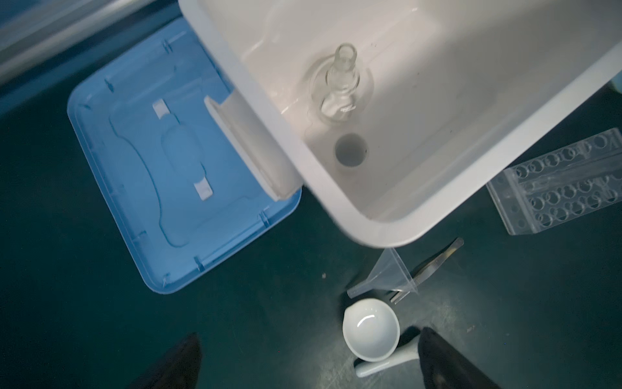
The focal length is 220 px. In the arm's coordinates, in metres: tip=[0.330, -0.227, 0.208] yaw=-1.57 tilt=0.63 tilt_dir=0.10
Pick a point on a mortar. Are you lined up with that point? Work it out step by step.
Mortar: pixel (370, 336)
Spot straight below the gripper: (316, 272)
Error right in the picture ~ 0.065 m
Error up in the picture ~ -0.070 m
Picture right, in the arm's axes = (cos(yaw), sin(yaw)) = (cos(-1.57), sin(-1.57)) = (0.001, -1.000)
Picture up, in the arm's axes = (-sin(yaw), cos(yaw)) = (1.000, 0.001)
Move = error right * picture right + error up * picture up = 0.065 * (0.001, -1.000) + (-0.070) * (1.000, 0.001) = (-0.070, -0.065) m
Goal = tip + move = (0.330, -0.227) + (-0.070, -0.065) = (0.260, -0.292) m
Distance to move = sqrt((-0.070)**2 + (-0.065)**2) = 0.096 m
Lined up (within 0.02 m)? 0.096 >= 0.02, so no
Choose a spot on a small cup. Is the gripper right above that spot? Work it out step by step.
Small cup: pixel (351, 150)
Spot straight below the gripper: (316, 272)
Error right in the picture ~ 0.051 m
Error up in the picture ~ 0.155 m
Picture right, in the arm's axes = (cos(yaw), sin(yaw)) = (cos(-1.57), sin(-1.57)) = (0.001, -1.000)
Picture up, in the arm's axes = (-sin(yaw), cos(yaw)) = (1.000, 0.001)
Move = error right * picture right + error up * picture up = 0.051 * (0.001, -1.000) + 0.155 * (1.000, 0.001) = (0.155, -0.051) m
Goal = tip + move = (0.330, -0.227) + (0.155, -0.051) = (0.485, -0.278) m
Distance to move = sqrt(0.155**2 + (-0.051)**2) = 0.163 m
Lined up (within 0.02 m)? 0.163 >= 0.02, so no
